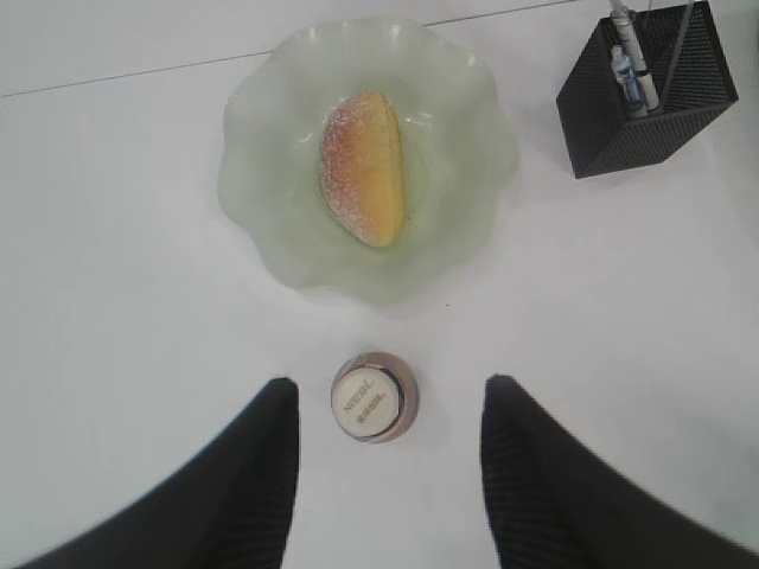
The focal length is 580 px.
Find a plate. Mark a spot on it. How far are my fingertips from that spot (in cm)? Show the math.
Where the fingertips would meet: at (391, 419), depth: about 12.0 cm
Plate: at (474, 142), depth: about 44.6 cm
Forward = object depth - fingertip depth = 44.6 - 12.0 = 32.6 cm
Right of the fingertips: about 7.0 cm
Down from the fingertips: about -12.6 cm
Distance = sqrt(forward^2 + right^2 + down^2) = sqrt(32.6^2 + 7.0^2 + (-12.6)^2) = 35.6 cm
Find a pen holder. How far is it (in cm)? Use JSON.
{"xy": [617, 119], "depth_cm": 37.6}
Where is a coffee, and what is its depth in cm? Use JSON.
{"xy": [374, 400], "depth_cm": 28.0}
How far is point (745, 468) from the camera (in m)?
0.42
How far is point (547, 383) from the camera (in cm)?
43.9
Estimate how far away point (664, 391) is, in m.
0.43
